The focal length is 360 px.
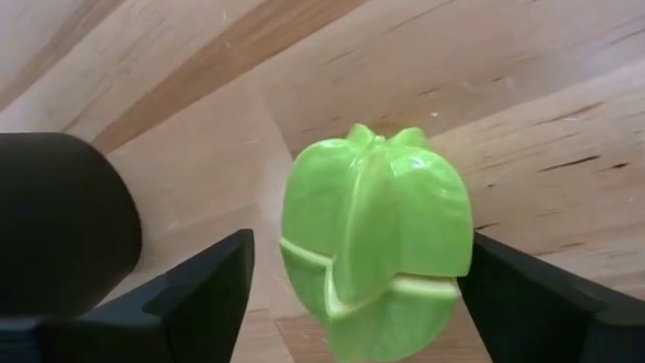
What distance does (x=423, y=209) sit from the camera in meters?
0.082

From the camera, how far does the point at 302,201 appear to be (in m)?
0.093

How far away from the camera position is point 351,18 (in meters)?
0.107

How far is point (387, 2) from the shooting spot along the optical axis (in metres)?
0.102

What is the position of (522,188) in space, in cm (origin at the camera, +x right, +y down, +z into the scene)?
(6.0, 0.2, 10.5)

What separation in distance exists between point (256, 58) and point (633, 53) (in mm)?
106

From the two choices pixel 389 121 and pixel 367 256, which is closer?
pixel 367 256

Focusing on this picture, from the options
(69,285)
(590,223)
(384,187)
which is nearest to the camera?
(384,187)

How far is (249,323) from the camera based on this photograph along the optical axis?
16.4 centimetres

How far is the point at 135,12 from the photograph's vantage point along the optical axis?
0.433 ft

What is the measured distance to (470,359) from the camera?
0.130m

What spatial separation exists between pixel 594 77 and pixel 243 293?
10.8cm

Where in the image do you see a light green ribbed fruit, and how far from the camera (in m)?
(377, 242), 0.082 m

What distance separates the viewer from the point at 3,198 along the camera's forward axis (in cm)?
11.6

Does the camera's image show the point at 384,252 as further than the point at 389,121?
No

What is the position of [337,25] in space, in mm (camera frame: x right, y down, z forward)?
(5, -48, 109)

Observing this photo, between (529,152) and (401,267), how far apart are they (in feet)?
0.171
